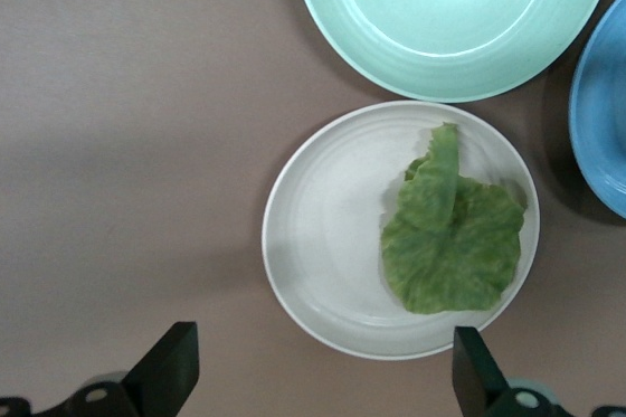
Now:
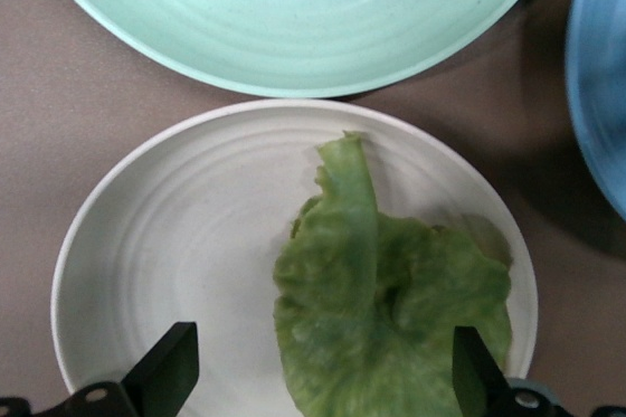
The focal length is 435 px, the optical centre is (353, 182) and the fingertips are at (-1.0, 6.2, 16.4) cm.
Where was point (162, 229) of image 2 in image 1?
[324, 169]
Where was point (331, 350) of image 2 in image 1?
[414, 253]
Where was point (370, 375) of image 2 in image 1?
[431, 274]
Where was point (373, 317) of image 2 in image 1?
[445, 232]
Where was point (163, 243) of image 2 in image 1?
[323, 177]
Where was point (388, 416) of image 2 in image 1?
[438, 301]
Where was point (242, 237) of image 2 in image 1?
[370, 178]
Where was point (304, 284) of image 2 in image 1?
[413, 207]
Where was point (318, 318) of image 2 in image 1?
[408, 232]
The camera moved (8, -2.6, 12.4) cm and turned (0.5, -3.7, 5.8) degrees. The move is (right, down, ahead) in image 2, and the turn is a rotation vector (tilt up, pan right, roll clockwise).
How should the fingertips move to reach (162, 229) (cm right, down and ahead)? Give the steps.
Match in image 1: (324, 169)
Lens distortion: small
With the camera's turn undone = (324, 169) rotated by (-0.5, 3.7, -5.8) degrees = (351, 174)
Disparity in x = 351 - 162 = 189 px
Pixels from centre = 351 - 353 = -2 px
Depth = (focal length * move right - pixels from centre * move ahead) / disparity = (435 * 8 - (-2) * 12.4) / 189 = (3480 - (-24.8)) / 189 = 3504.8 / 189 = 18.5 cm
Right of the camera = (x - centre x) * depth / focal length = (162 - 353) * 18.5 / 435 = -8.1 cm
Down from the camera = (y - centre y) * depth / focal length = (229 - 182) * 18.5 / 435 = 2.0 cm
From the fingertips = (right, down, depth) - fingertips = (-8.1, 2.0, 18.5) - (-1.0, 6.2, 16.4) = (-7.1, -4.2, 2.1) cm
Between the fingers? no
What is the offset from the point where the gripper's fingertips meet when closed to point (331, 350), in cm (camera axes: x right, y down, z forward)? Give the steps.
Match in image 1: (414, 253)
Lens distortion: small
With the camera's turn undone = (414, 253) rotated by (-0.5, 3.7, -5.8) degrees = (450, 250)
Disparity in x = 450 - 331 = 119 px
Pixels from centre = 450 - 353 = 97 px
Depth = (focal length * move right - pixels from centre * move ahead) / disparity = (435 * 8 - 97 * 12.4) / 119 = (3480 - 1202.8) / 119 = 2277.2 / 119 = 19.1 cm
Right of the camera = (x - centre x) * depth / focal length = (331 - 353) * 19.1 / 435 = -1.0 cm
Down from the camera = (y - centre y) * depth / focal length = (350 - 182) * 19.1 / 435 = 7.4 cm
From the fingertips = (right, down, depth) - fingertips = (-1.0, 7.4, 19.1) - (-1.0, 6.2, 16.4) = (0.0, 1.2, 2.7) cm
Between the fingers? no
